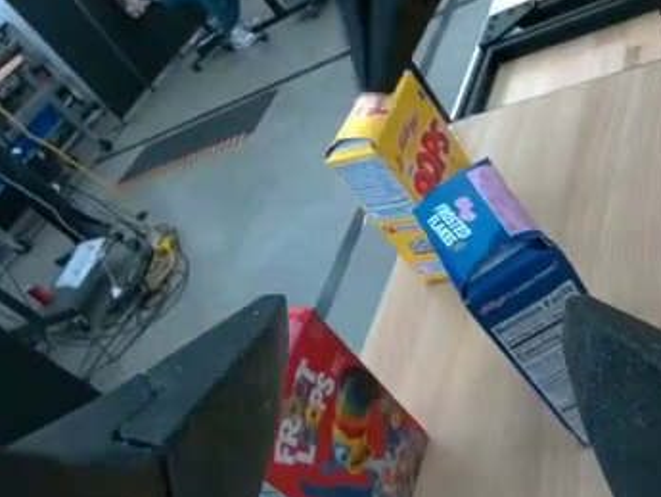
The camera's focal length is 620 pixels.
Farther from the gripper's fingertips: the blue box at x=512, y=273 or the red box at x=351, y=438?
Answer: the red box
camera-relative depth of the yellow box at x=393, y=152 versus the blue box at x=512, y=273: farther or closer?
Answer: farther
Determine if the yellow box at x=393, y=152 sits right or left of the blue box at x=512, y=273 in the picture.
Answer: left
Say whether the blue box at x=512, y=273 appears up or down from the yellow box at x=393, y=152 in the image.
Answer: down
